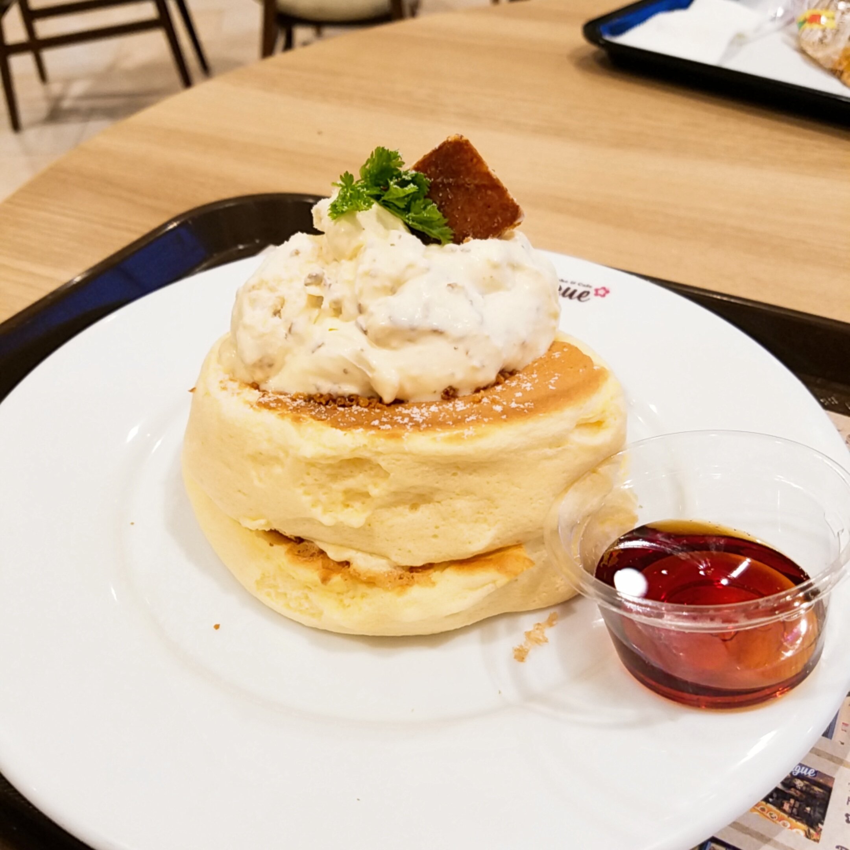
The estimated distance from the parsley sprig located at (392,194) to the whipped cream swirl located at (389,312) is 0.034m.
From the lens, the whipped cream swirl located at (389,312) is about 0.293m away.
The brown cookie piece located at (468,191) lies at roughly 0.308m from the camera.
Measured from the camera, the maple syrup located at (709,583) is 0.284m away.
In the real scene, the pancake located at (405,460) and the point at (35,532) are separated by 0.101m, point to point.
